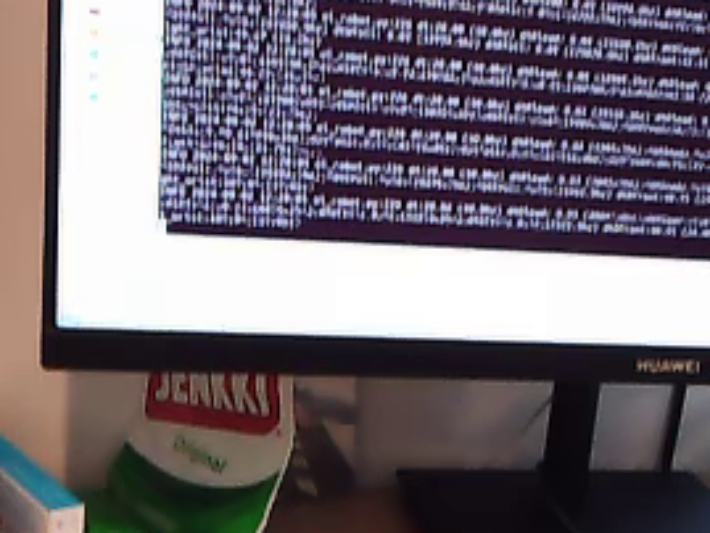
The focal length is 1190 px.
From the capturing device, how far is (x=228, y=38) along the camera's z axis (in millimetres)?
508

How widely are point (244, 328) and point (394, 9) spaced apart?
0.151m

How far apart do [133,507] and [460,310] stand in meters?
0.199

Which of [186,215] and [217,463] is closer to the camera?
[186,215]

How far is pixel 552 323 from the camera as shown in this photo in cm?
53.6

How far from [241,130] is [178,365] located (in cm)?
10.3

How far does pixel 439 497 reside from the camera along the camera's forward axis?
0.649m

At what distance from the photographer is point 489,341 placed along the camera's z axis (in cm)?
53.3

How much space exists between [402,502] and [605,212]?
218mm

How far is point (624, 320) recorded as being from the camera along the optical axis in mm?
540

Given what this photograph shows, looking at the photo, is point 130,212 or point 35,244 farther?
point 35,244

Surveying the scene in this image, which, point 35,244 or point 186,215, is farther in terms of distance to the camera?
point 35,244

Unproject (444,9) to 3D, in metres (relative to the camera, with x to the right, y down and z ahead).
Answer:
(0.039, -0.111, 0.520)

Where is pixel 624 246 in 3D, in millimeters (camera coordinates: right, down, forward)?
(123, -9, 537)

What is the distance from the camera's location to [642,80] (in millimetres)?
533

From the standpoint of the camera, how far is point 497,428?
696 mm

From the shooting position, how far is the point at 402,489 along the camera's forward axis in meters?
0.661

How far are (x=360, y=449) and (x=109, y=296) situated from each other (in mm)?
217

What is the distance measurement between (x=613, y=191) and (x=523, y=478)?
21.8cm

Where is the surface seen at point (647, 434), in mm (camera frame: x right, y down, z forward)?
(181, 104, 723)

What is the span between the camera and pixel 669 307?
1.781 ft
